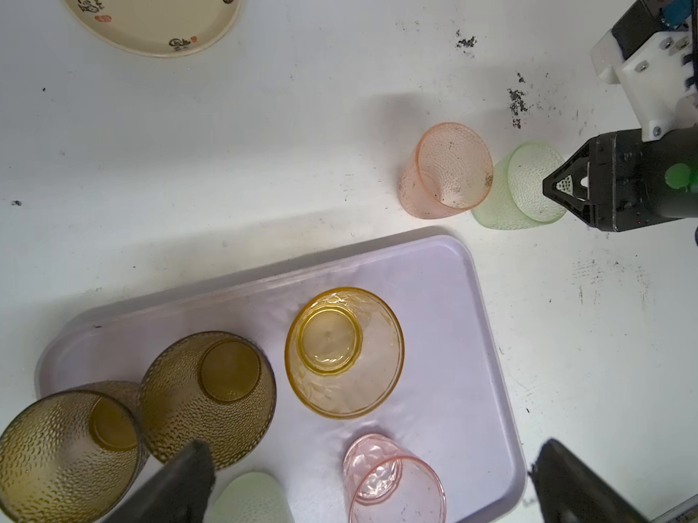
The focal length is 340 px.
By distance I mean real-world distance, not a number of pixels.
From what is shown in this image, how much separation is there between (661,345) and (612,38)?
1.197ft

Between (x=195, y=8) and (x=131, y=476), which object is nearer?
(x=131, y=476)

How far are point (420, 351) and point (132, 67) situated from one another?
36.4cm

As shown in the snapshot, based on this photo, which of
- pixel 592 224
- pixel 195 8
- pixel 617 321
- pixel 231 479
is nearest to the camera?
pixel 592 224

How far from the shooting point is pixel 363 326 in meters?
0.313

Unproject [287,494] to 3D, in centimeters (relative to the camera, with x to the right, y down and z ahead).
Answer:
(-5.3, 19.1, 30.2)

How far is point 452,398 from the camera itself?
340 millimetres

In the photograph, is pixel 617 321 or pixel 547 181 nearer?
pixel 547 181

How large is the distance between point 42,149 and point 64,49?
0.086 m

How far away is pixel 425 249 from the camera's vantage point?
35.1 cm

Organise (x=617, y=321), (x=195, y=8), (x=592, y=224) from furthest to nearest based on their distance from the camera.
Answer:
(x=617, y=321) > (x=195, y=8) > (x=592, y=224)

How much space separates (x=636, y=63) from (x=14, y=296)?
0.492m

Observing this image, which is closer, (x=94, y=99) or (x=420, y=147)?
(x=420, y=147)

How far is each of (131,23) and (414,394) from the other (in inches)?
16.34

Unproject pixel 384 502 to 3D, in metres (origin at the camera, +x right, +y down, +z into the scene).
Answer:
(0.033, 0.204, 0.305)

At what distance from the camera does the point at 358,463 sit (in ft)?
1.005

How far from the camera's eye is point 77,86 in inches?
12.14

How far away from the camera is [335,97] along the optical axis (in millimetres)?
354

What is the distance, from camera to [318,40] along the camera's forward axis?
35.8 centimetres

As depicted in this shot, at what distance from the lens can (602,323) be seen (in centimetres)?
38.9

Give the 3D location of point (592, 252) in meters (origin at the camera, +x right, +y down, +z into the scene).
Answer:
(0.301, -0.010, 0.398)

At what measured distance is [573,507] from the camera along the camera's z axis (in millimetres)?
75

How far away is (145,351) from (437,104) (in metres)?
0.365
